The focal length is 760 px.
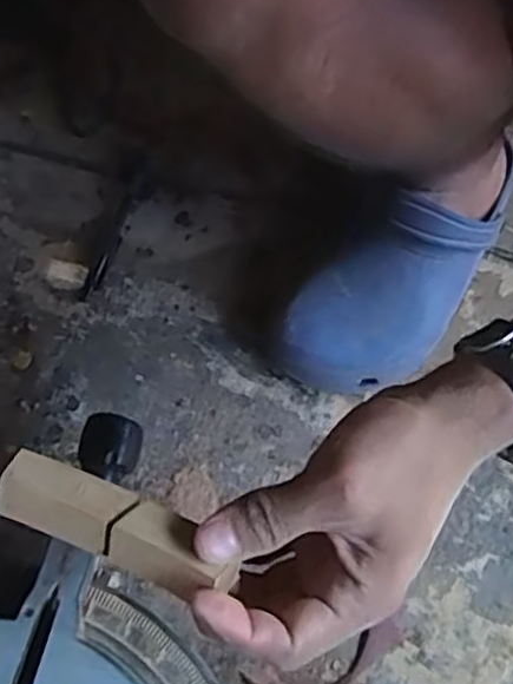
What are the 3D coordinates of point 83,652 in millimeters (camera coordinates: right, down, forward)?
(-97, 173, 425)

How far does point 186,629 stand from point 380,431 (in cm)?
28.6

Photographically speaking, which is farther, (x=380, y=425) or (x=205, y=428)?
(x=205, y=428)

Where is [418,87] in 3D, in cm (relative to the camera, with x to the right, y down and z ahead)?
(5.6, -8.8, 26.4)

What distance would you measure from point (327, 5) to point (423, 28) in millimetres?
37

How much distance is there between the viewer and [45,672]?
16.59 inches

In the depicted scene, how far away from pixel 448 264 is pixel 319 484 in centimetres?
30.3

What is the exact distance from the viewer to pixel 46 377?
58.7 cm

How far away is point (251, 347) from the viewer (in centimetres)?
59.4

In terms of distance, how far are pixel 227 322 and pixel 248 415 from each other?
3.06 inches

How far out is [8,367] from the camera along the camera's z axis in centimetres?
58.8

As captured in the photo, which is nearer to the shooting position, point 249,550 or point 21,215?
point 249,550

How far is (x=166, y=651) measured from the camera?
454 millimetres

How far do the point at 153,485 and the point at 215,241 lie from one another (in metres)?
0.206

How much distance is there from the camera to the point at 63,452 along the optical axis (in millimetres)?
563

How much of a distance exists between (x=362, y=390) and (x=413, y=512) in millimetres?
273

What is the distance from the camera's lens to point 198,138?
64.6 centimetres

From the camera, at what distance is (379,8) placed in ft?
0.745

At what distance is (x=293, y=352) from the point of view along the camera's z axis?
54.8cm

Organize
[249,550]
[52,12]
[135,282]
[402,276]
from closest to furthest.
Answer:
[249,550] < [402,276] < [135,282] < [52,12]

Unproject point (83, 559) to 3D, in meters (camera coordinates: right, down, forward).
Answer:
(-0.101, 0.127, 0.446)

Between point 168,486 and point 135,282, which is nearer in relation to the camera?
point 168,486

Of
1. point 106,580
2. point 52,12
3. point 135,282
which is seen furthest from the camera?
point 52,12
